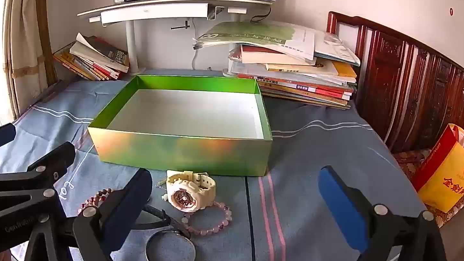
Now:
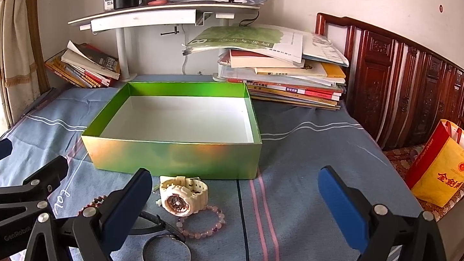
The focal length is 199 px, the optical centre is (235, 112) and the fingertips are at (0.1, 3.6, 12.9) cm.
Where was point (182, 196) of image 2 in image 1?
[190, 191]
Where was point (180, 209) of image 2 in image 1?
[187, 205]
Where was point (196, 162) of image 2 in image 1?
[204, 157]
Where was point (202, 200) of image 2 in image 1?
[209, 196]
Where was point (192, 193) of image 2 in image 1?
[200, 188]
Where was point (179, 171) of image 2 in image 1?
[187, 165]
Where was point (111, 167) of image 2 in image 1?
[117, 160]
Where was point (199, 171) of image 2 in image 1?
[207, 167]
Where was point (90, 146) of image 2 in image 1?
[97, 138]
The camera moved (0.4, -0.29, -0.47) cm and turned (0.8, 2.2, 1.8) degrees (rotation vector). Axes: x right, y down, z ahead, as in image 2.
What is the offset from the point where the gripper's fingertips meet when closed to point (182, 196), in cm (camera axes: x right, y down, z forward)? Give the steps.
Same point in image 1: (190, 191)
Lens distortion: small
Without the rotation = (190, 191) rotated by (-0.8, -2.2, -1.8) degrees = (184, 197)
Parallax in x = 184 − 182 = 2 px, too small to triangulate
Depth ≈ 21.3 cm
Right of the camera ≈ -6.2 cm
Down from the camera ≈ 9.9 cm
From the fingertips = (right, down, depth) − fingertips = (-6.2, 9.9, 21.3) − (0.1, 3.6, 12.9) = (-6.3, 6.3, 8.4) cm
Is that point where the fingertips would close? no
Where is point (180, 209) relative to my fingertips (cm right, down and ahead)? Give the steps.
Same point in image 1: (187, 205)
Lens distortion: too large to triangulate
Depth ≈ 22.1 cm
Right of the camera ≈ -6.9 cm
Down from the camera ≈ 12.3 cm
From the fingertips = (right, down, depth) − fingertips = (-6.9, 12.3, 22.1) − (0.1, 3.6, 12.9) = (-7.0, 8.7, 9.2) cm
Is that point where the fingertips would close? no
